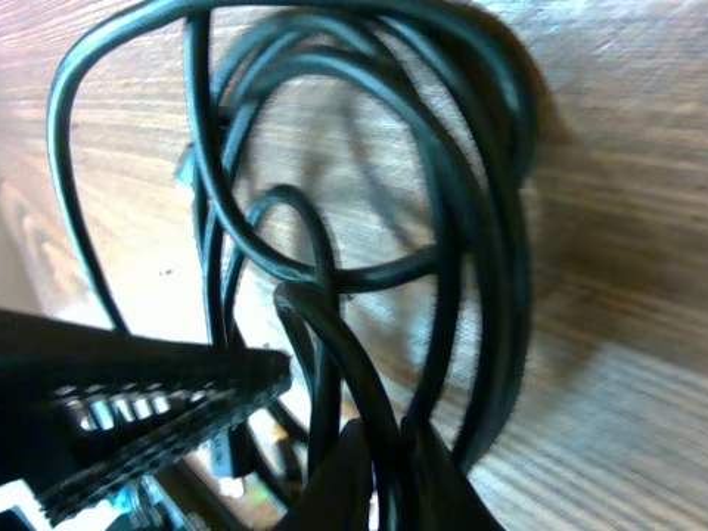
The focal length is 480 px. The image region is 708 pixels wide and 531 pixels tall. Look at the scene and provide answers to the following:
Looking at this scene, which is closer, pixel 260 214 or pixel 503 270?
pixel 503 270

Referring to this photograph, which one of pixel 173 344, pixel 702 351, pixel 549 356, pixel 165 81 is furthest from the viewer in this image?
pixel 165 81

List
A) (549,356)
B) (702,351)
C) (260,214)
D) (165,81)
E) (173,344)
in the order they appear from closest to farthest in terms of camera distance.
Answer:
(702,351) < (549,356) < (173,344) < (260,214) < (165,81)

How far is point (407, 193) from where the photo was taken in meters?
0.12

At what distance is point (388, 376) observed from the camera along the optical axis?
0.15 m

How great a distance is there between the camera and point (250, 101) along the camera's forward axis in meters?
0.14

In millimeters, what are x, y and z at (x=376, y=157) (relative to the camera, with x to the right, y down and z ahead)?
(6, -28, 123)

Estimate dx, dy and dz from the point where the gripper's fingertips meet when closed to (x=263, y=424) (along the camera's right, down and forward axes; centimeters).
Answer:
(-4.7, 3.5, 12.0)

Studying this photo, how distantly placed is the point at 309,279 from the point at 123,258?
9.33 inches

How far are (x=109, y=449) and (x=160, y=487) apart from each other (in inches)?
11.24

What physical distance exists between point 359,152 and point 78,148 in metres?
0.25

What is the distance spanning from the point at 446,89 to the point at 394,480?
77 millimetres

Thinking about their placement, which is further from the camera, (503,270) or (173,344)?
(173,344)

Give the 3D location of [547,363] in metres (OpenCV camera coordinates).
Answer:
(0.044, 0.022, 0.106)

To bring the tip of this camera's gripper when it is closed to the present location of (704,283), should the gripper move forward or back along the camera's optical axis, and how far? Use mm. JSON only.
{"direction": "back", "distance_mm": 18}

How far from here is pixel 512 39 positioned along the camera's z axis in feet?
0.28

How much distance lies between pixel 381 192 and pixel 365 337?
5.1 cm

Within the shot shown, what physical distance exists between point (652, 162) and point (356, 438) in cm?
6.8

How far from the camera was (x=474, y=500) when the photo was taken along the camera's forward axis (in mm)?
61

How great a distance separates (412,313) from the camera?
0.13 metres

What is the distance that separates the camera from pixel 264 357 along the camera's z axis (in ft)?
0.46

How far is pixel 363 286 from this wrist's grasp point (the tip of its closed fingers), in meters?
0.04

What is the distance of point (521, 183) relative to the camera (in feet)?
0.31

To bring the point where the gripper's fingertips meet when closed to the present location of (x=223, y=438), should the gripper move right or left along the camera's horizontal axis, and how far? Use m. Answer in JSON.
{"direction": "left", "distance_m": 0.049}

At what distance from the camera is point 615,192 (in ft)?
0.27

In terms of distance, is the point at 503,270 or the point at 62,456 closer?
the point at 503,270

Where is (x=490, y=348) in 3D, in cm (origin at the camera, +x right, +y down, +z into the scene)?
(2.8, 1.7, 9.7)
